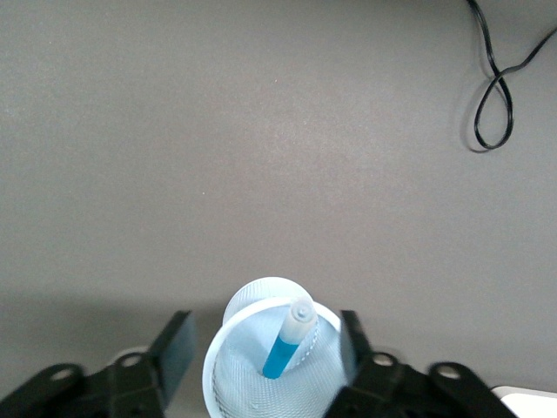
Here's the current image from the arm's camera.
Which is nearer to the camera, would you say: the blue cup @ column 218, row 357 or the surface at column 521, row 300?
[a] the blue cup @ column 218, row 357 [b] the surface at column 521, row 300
[a] the blue cup @ column 218, row 357
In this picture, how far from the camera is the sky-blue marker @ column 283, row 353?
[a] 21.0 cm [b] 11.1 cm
[a] 21.0 cm
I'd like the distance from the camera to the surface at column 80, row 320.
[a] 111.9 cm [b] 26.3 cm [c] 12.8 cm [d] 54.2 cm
[b] 26.3 cm
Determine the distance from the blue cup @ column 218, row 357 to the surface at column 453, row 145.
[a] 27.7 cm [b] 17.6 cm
[a] 27.7 cm
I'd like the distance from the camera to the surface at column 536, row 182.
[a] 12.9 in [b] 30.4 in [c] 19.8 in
[a] 12.9 in
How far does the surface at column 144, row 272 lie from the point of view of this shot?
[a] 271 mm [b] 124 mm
[a] 271 mm
